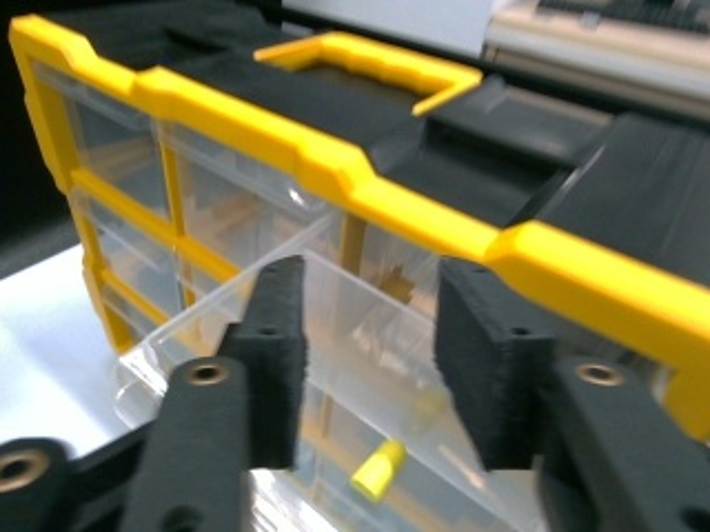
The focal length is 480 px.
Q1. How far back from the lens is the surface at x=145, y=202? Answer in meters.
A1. 0.304 m.

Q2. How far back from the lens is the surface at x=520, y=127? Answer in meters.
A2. 0.220 m.

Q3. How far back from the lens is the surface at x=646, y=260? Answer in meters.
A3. 0.144 m.

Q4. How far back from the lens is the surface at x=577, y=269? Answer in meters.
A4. 0.140 m.

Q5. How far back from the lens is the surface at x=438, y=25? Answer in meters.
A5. 1.308 m.

